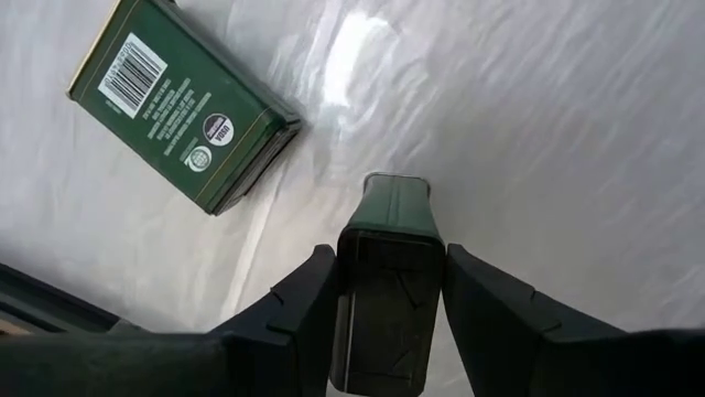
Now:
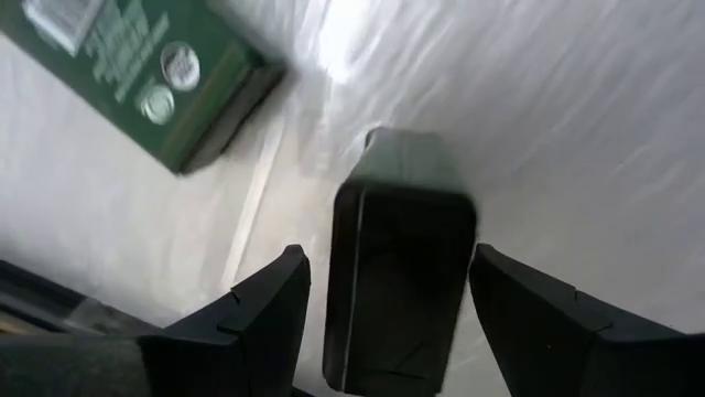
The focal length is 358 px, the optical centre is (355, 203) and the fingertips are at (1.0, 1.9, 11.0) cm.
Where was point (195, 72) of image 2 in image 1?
[230, 134]
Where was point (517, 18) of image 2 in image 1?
[490, 85]
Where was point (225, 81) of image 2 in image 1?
[253, 141]
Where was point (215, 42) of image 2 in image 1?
[247, 112]
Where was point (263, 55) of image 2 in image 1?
[285, 119]
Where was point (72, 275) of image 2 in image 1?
[108, 298]
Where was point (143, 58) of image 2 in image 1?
[189, 123]
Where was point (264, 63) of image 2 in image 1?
[285, 126]
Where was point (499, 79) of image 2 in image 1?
[476, 134]
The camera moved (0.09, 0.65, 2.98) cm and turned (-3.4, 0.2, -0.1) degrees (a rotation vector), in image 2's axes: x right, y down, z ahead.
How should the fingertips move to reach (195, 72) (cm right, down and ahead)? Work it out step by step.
In image 1: (230, 134)
Lens distortion: small
Without the rotation = (230, 134) rotated by (3.4, -0.2, 0.1) degrees = (227, 111)
Parallax in y = 111 − 72 = 39 px
Pixels from centre = 111 − 203 = -92 px
Depth = (focal length × move down − pixels from centre × move ahead) ÷ parallax = (358 × 0.65 − (-92) × 2.98) ÷ 39 = (232.7 − (-274.16)) ÷ 39 = 506.86 ÷ 39 = 13.0 cm
Right of the camera = (x − centre x) × depth ÷ focal length = (195 − 355) × 13.0 ÷ 358 = -5.8 cm
Down from the camera = (y − centre y) × depth ÷ focal length = (72 − 203) × 13.0 ÷ 358 = -4.8 cm
From the fingertips = (right, down, depth) − fingertips = (-5.8, -4.8, 13.0) − (1.0, 1.9, 11.0) = (-6.8, -6.7, 2.0) cm
Is that point where the fingertips would close? no
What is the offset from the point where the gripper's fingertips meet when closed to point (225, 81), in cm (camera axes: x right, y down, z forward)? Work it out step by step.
In image 1: (253, 141)
Lens distortion: small
Without the rotation = (253, 141) rotated by (3.4, -0.2, 0.1) degrees = (251, 119)
Parallax in y = 119 − 81 = 38 px
Pixels from centre = 119 − 203 = -84 px
Depth = (focal length × move down − pixels from centre × move ahead) ÷ parallax = (358 × 0.65 − (-84) × 2.98) ÷ 38 = (232.7 − (-250.32)) ÷ 38 = 483.02 ÷ 38 = 12.7 cm
Right of the camera = (x − centre x) × depth ÷ focal length = (225 − 355) × 12.7 ÷ 358 = -4.6 cm
Down from the camera = (y − centre y) × depth ÷ focal length = (81 − 203) × 12.7 ÷ 358 = -4.3 cm
From the fingertips = (right, down, depth) − fingertips = (-4.6, -4.3, 12.7) − (1.0, 1.9, 11.0) = (-5.6, -6.2, 1.7) cm
Is that point where the fingertips would close? no
